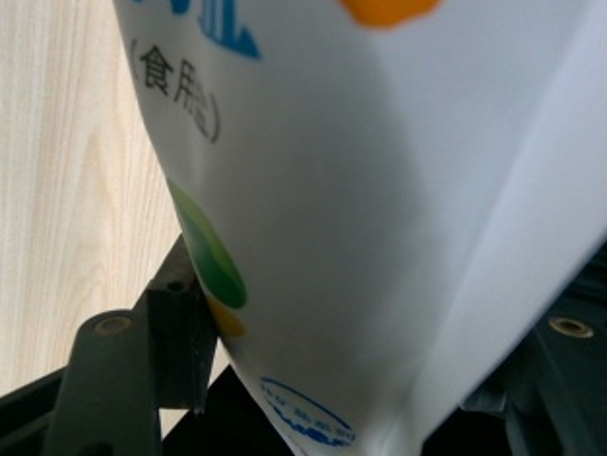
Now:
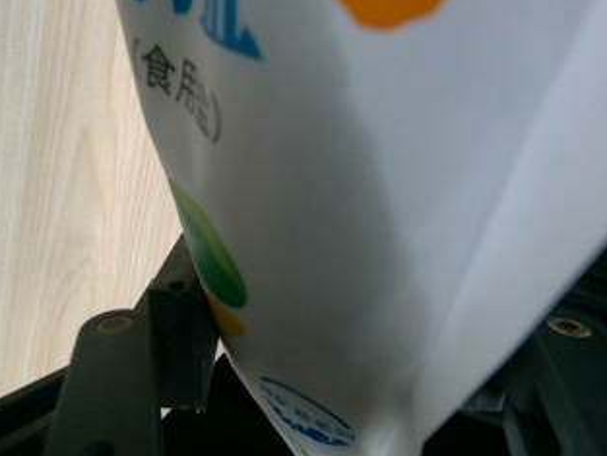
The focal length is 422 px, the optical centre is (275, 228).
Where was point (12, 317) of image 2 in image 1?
[26, 324]
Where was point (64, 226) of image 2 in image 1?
[75, 232]
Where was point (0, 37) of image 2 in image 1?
[7, 48]
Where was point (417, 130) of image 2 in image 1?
[427, 120]
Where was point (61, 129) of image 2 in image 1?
[68, 136]
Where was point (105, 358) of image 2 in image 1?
on the gripper
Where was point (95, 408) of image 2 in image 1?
on the gripper
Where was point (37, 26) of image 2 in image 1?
[43, 35]
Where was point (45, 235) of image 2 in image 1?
[56, 243]
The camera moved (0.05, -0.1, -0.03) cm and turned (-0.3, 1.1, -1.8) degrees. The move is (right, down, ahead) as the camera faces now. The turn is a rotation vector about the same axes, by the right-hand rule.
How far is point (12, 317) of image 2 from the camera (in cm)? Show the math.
In image 1: (26, 324)
Lens distortion: small
With the camera's turn undone = (26, 324) rotated by (0.3, -1.1, 1.8) degrees = (12, 315)
Parallax in y = 315 - 317 = -2 px, too small to triangulate
Depth by eye ~ 20.2 cm
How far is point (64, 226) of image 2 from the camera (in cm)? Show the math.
In image 1: (75, 232)
Lens distortion: small
With the camera's turn undone = (75, 232) rotated by (0.3, -1.1, 1.8) degrees = (65, 223)
Parallax in y = 223 - 226 = -3 px, too small to triangulate
Depth by eye ~ 21.5 cm
